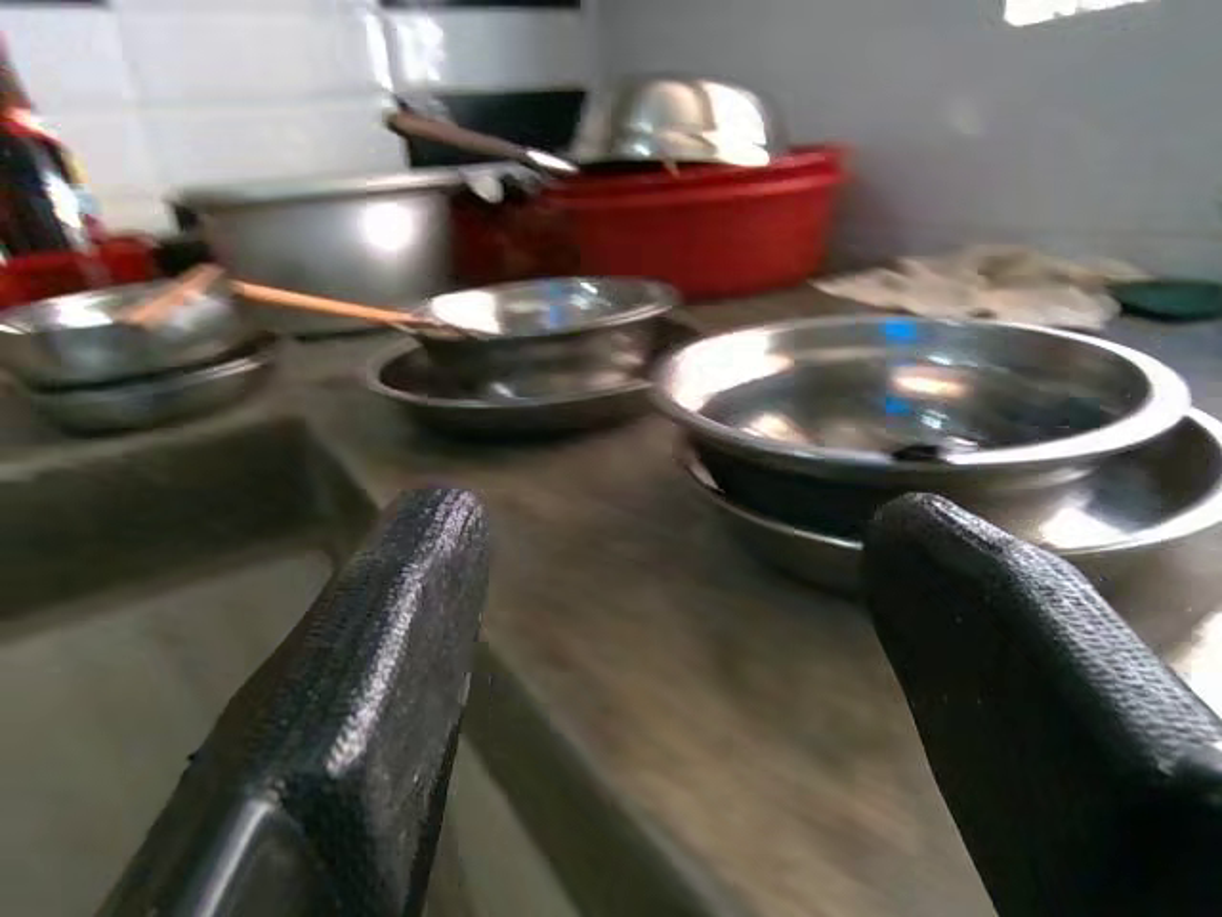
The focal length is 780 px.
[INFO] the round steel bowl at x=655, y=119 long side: 169 mm
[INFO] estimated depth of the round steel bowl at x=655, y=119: 640 mm
